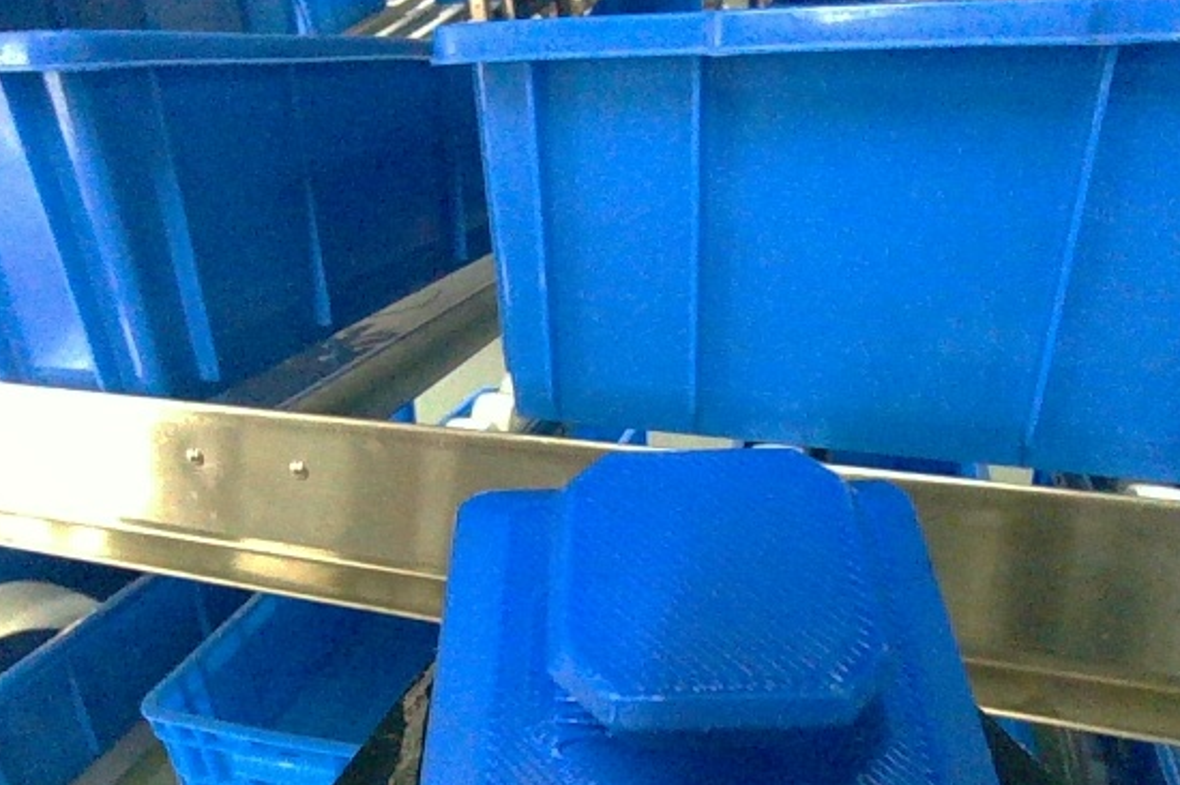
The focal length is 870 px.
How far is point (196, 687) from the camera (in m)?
0.867
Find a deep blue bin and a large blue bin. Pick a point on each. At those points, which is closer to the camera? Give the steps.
Deep blue bin: pixel (142, 213), depth ~ 39.0 cm
Large blue bin: pixel (957, 230), depth ~ 31.3 cm
Depths: 31.3 < 39.0
Closer: large blue bin
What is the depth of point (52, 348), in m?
0.419
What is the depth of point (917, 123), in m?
0.300
